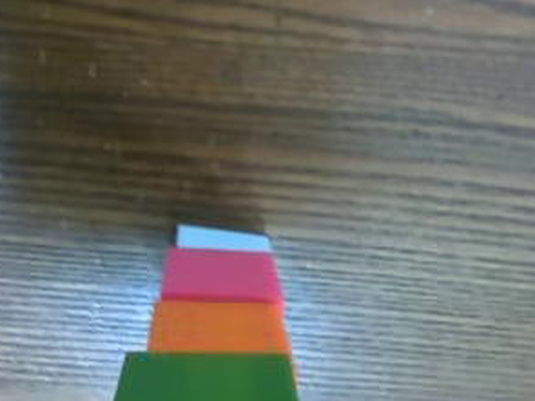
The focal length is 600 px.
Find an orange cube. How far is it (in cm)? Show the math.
Location: (223, 327)
Endpoints: (151, 325), (285, 329)
Size in pixels = sqrt((285 - 151)**2 + (329 - 325)**2) = 134 px
True size ~ 2.5 cm
Depth = focal length * true size / size in pixels = 600 * 2.5 / 134 = 11.2 cm
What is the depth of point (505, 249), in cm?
17.5
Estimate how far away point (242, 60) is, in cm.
15.4
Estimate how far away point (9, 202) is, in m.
0.17
